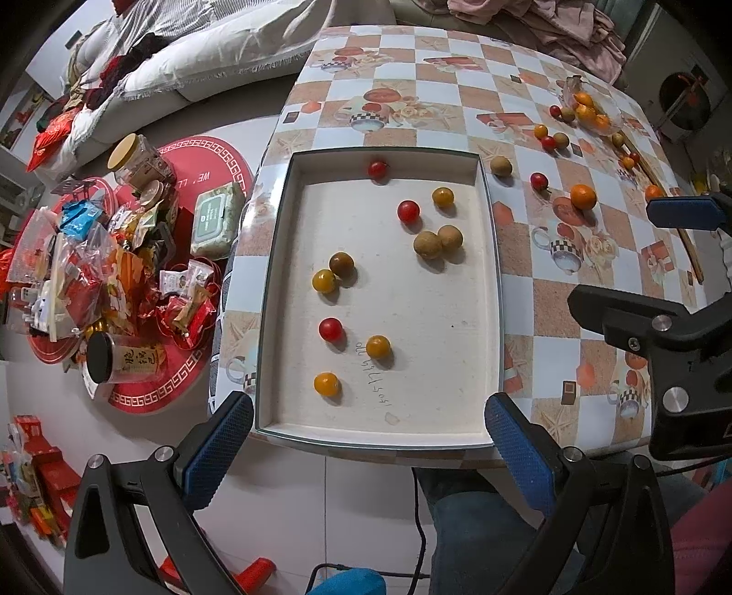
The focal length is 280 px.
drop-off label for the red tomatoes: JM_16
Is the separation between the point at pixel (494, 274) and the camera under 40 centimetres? yes
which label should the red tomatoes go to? the red tomatoes should go to JM_16.
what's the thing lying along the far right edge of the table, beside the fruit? it's a long brown wooden stick.
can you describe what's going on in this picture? a shallow white box lid or tray holding small red, yellow and brown round fruits sits on a table with a checkered cover, with more fruit lying to its right. dark gripper fingers with blue pads reach in from the edges. on the left there's a red round surface crowded with snack packets and jars, and a sofa with a pale cover is behind it.
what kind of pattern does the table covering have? it has a checkered pattern of pale and brownish squares with pictures of cups and food printed on it.
